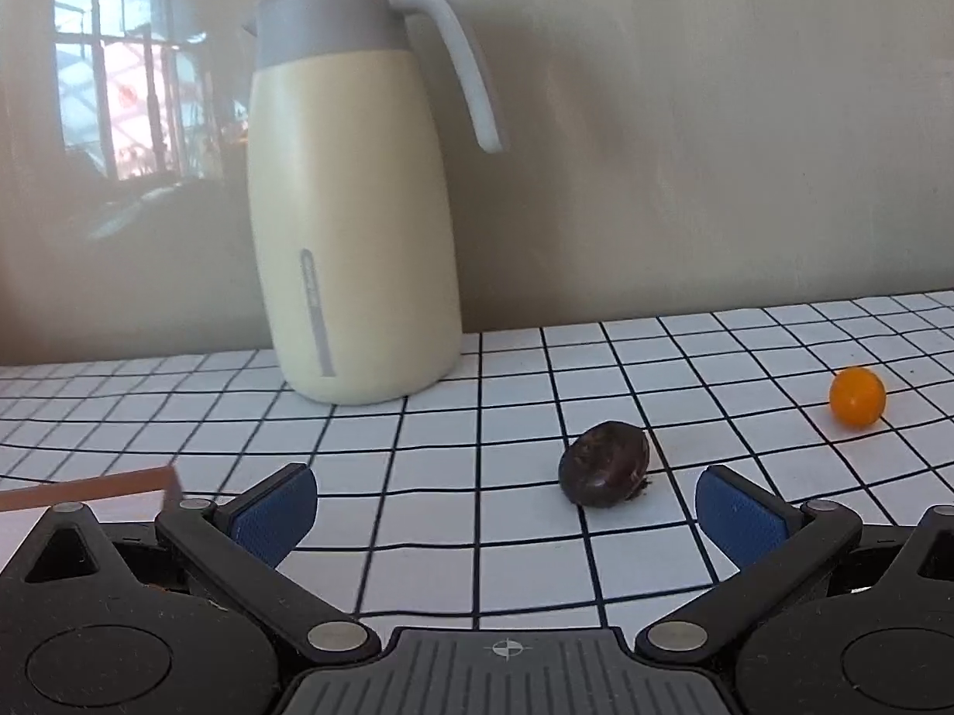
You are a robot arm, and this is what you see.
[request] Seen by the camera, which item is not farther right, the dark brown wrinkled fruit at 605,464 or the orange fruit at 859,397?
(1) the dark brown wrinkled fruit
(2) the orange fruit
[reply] 1
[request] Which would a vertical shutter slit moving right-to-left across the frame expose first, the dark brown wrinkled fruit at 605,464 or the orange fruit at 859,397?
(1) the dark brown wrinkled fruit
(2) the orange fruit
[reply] 2
